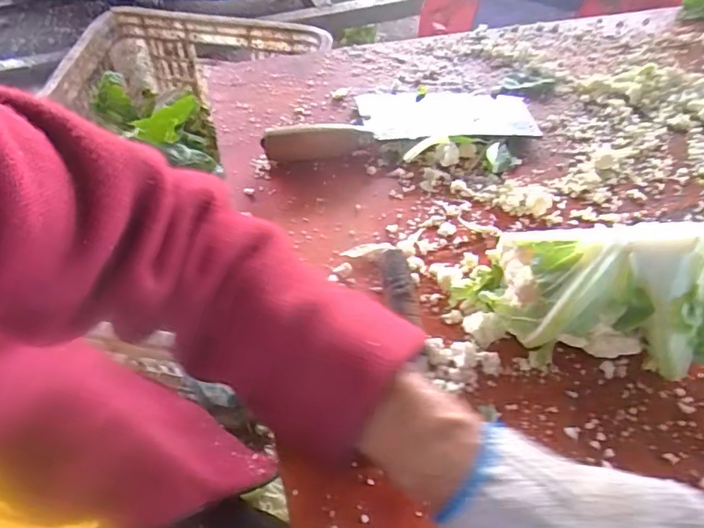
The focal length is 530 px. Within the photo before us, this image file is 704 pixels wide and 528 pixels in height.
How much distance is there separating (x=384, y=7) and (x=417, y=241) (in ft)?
2.660

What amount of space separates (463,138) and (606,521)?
0.358 metres

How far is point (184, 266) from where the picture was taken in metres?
0.266

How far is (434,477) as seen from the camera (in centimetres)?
24.2

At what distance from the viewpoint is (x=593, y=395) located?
1.212 ft

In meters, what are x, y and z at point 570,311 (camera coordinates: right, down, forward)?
(0.129, 0.028, 0.324)

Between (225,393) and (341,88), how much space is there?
349mm

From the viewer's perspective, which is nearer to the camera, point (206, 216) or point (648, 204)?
point (206, 216)

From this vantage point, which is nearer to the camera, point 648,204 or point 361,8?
point 648,204

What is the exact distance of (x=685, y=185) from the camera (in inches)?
19.21

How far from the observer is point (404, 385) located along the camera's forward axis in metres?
0.256

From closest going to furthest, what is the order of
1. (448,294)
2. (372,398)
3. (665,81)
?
(372,398) < (448,294) < (665,81)

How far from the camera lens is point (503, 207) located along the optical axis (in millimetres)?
461

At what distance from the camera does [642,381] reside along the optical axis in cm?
37.6

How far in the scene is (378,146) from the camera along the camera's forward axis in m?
0.493

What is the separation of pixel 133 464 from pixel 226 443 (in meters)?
0.095

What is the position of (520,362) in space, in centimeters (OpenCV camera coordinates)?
(11.7, 6.8, 37.7)

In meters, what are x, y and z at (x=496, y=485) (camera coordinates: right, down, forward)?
(0.059, 0.091, 0.223)

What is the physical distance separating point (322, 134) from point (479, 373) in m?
0.249

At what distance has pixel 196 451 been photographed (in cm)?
36.9

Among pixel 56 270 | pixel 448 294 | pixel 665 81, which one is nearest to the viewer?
pixel 56 270

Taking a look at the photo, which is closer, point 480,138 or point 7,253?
point 7,253

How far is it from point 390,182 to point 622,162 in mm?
213
